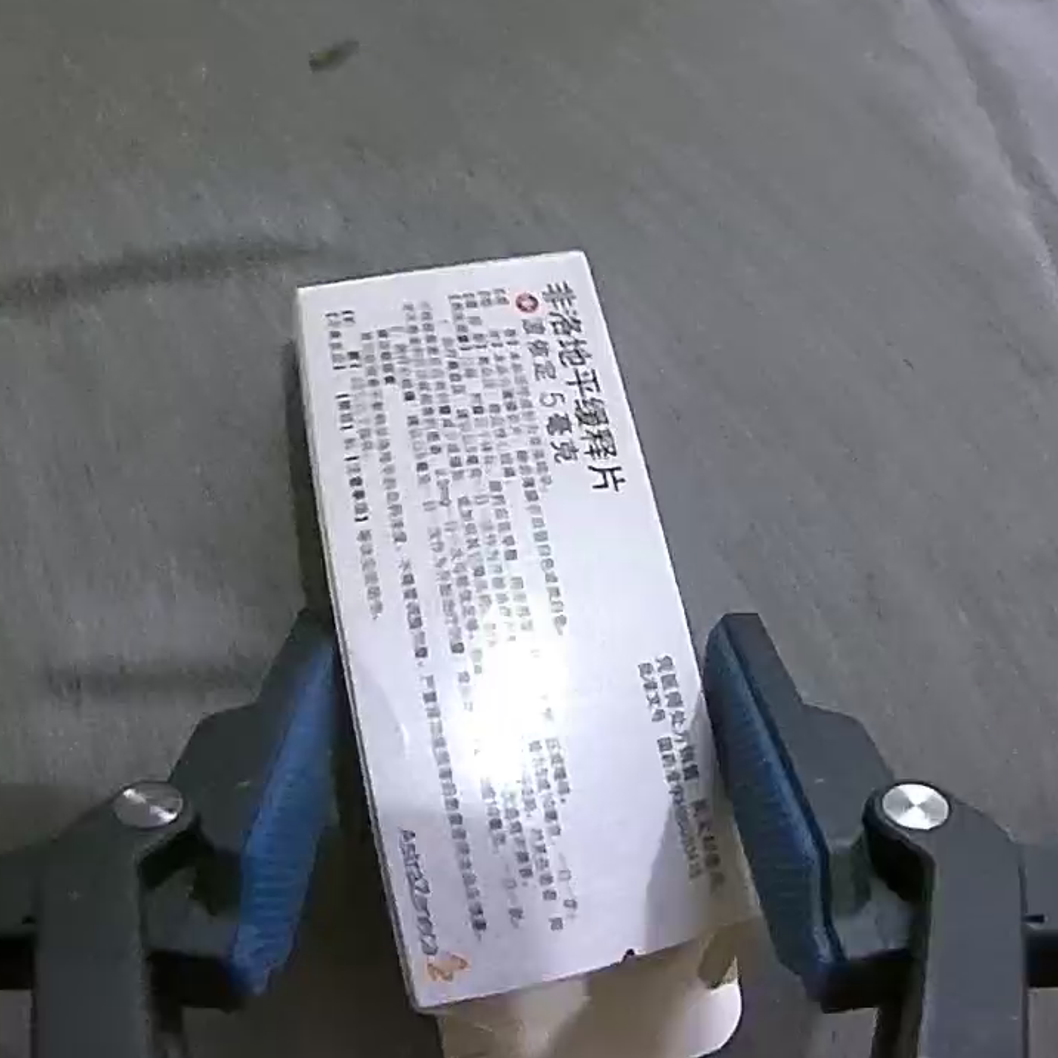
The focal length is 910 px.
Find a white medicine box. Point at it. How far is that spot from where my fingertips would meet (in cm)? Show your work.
Where the fingertips would meet: at (518, 640), depth ≈ 13.1 cm
White medicine box: at (509, 646), depth ≈ 11.2 cm
Ahead = object depth - fingertip depth = 11.2 - 13.1 = -1.9 cm
Right of the fingertips ≈ -0.1 cm
Down from the fingertips ≈ -0.4 cm
Straight-line distance = √(ahead² + right² + down²) = √((-1.9)² + (-0.1)² + (-0.4)²) = 1.9 cm
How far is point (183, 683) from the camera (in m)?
0.12
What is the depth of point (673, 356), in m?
0.15
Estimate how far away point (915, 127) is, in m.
0.18
